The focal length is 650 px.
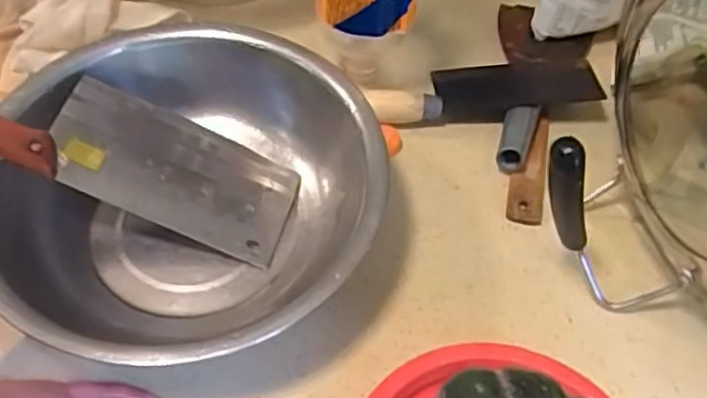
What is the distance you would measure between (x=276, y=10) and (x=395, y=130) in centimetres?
20.6

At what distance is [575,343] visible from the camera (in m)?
0.481

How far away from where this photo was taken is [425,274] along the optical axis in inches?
19.86

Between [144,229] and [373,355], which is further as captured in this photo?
[144,229]

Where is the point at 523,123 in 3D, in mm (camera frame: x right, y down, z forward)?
(143, -63, 559)

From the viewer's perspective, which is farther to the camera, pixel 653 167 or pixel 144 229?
pixel 653 167

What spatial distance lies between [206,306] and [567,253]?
0.282m

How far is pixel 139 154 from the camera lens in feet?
1.631

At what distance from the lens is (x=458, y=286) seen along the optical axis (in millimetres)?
500

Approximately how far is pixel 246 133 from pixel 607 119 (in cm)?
33.0

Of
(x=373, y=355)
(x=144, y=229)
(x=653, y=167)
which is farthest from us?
(x=653, y=167)

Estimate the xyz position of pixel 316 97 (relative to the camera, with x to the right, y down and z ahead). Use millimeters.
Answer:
(-30, -81, 523)

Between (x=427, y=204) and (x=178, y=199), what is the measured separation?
0.202 meters

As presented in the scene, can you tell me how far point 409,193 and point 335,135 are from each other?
8.3cm

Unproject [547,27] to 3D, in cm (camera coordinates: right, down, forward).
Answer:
(19.1, -16.9, 65.8)

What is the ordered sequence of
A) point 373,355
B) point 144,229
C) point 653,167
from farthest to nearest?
1. point 653,167
2. point 144,229
3. point 373,355

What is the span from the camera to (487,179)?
1.842 ft

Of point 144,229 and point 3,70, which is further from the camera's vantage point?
point 3,70

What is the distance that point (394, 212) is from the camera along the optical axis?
53.8 cm

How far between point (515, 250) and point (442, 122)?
144 mm

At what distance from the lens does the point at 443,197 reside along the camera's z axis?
1.800 feet

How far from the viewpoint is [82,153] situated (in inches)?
18.54

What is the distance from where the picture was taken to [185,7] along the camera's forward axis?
66.7cm
